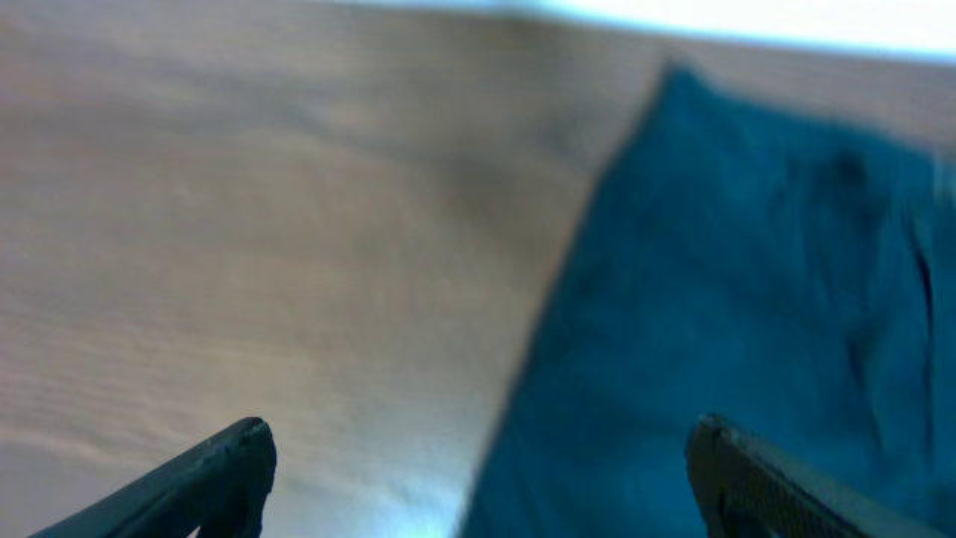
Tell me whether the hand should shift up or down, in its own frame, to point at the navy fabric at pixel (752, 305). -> Shift down.
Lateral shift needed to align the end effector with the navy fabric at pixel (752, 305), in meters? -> Probably 0.181 m right.
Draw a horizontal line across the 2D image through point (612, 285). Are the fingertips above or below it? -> In the 2D image, the fingertips are below point (612, 285).
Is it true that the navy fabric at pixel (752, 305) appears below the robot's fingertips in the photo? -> No.
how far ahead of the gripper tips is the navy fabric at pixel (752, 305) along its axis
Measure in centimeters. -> Roughly 20.9 cm ahead of the tips.
